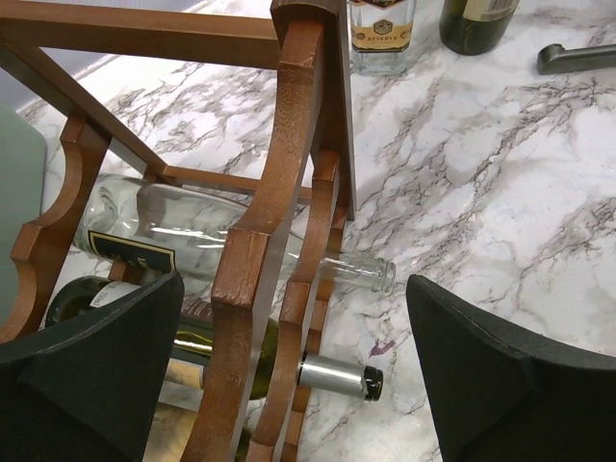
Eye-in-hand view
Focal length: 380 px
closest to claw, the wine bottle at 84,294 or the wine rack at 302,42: the wine rack
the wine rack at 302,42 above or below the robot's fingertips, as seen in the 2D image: above
